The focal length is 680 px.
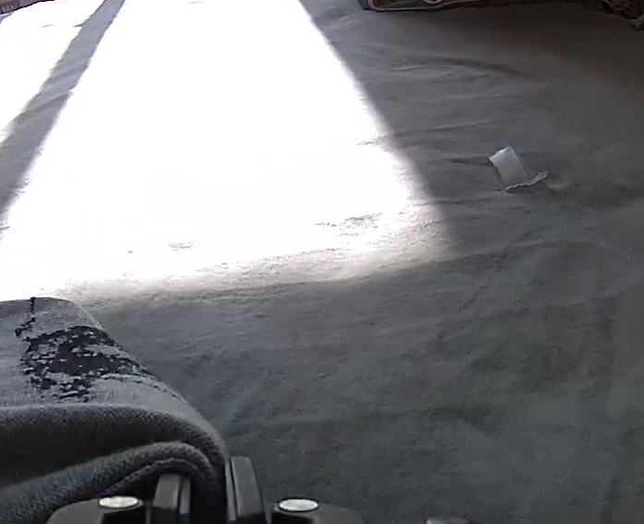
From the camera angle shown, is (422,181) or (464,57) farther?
(464,57)

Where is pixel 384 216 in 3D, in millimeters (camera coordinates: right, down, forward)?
(39, -28, 425)

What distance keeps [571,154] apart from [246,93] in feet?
1.029

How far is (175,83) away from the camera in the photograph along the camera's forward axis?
2.293ft

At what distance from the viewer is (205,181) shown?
490 mm

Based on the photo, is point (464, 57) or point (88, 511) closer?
point (88, 511)

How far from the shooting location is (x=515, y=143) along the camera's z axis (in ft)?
1.628

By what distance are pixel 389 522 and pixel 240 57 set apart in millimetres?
621

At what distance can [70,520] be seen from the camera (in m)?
0.084

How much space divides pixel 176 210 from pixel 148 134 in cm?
15.6

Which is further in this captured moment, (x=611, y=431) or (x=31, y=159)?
(x=31, y=159)

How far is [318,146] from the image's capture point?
521mm

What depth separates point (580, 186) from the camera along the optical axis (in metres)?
0.440

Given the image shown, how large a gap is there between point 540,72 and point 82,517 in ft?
2.082

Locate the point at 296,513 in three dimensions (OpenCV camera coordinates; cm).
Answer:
(-0.3, 3.7, 9.6)

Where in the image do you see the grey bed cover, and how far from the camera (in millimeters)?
[613, 340], 313 millimeters

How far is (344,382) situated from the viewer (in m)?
0.302

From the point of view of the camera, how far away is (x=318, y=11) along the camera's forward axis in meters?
0.921
